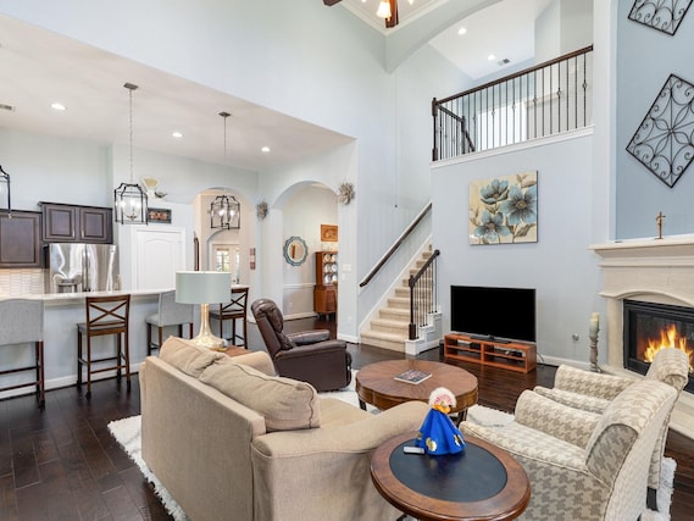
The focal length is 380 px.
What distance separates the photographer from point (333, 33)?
6256 mm

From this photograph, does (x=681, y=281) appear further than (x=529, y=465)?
Yes

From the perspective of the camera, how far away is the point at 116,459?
9.33 feet

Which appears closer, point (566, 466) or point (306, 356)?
point (566, 466)

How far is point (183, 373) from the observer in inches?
87.3

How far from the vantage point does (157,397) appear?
2378 millimetres

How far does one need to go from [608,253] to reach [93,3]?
599cm

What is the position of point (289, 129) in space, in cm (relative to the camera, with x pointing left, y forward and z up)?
(92, 609, 210)

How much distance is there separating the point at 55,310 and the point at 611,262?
249 inches

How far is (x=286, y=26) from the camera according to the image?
5.54 meters

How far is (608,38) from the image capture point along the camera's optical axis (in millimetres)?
4261

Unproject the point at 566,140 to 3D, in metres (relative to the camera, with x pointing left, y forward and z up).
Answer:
(-2.92, 4.98, 1.59)

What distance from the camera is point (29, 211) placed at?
5.91m

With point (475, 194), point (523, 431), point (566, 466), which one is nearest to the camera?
point (566, 466)

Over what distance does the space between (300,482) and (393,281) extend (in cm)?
602

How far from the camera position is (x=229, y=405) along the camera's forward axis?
5.62 feet

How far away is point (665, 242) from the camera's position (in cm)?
336

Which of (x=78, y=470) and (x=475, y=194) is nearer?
(x=78, y=470)

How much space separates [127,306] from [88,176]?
11.5 feet

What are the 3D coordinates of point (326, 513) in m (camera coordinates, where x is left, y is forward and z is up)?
(0.08, 1.54, -1.03)

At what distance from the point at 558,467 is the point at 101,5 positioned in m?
5.33

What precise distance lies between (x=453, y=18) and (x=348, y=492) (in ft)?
23.2

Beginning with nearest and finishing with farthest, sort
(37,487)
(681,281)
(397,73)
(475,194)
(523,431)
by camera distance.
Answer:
1. (523,431)
2. (37,487)
3. (681,281)
4. (475,194)
5. (397,73)
